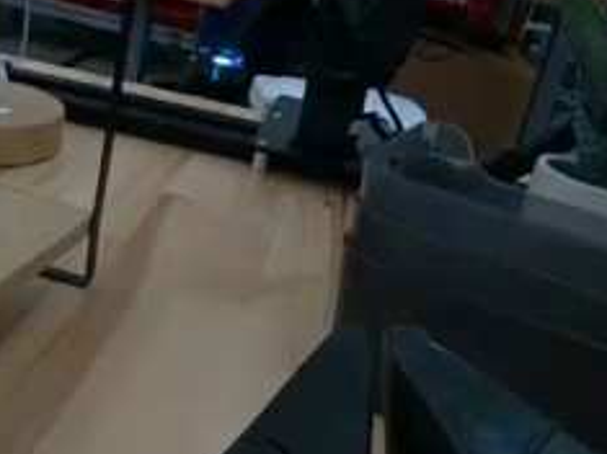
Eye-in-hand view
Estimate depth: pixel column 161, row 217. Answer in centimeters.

That's 61.7 centimeters.

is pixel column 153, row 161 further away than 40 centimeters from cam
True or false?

True.

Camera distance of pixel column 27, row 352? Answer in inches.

I'd estimate 16.6 inches.

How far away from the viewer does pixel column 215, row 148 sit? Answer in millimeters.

That's 780 millimeters.

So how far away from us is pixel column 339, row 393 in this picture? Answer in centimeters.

Depth: 8.2 centimeters.

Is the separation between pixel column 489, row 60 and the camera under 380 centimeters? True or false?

True.

